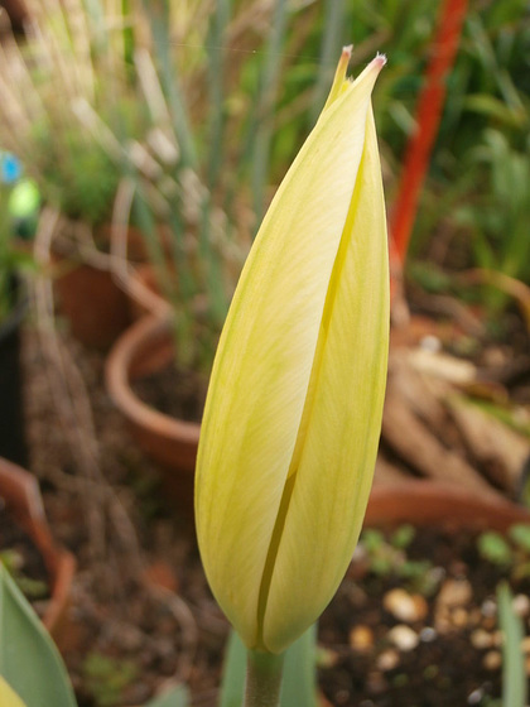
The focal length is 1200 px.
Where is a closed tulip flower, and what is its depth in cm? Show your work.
Pixel: (302, 383)
Endpoints: (256, 645), (347, 49)
Size in pixels = √((347 - 256)² + (645 - 49)²) = 603 px
True size ≈ 7.4 cm
Distance from the camera = focal length × true size / size in pixels = 1200 × 7.4 / 603 = 14.7 cm
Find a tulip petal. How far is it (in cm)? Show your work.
Pixel: (271, 362)
Endpoints: (221, 605), (372, 65)
Size in pixels = √((372 - 221)² + (605 - 65)²) = 561 px
True size ≈ 6.8 cm
Distance from the camera = focal length × true size / size in pixels = 1200 × 6.8 / 561 = 14.5 cm
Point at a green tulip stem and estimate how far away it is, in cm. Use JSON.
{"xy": [263, 679], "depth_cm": 16.2}
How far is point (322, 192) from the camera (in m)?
0.142
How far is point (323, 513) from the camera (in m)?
0.151
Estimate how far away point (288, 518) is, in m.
0.152
